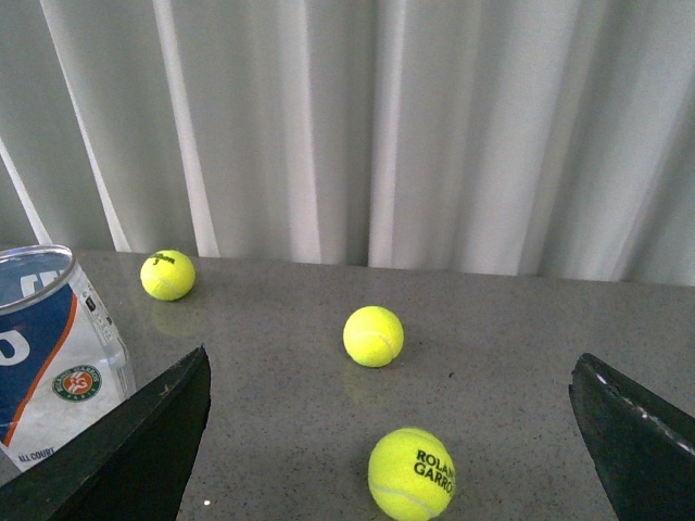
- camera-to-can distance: 0.236m
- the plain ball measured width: 0.067m
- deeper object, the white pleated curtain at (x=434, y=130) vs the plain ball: The white pleated curtain
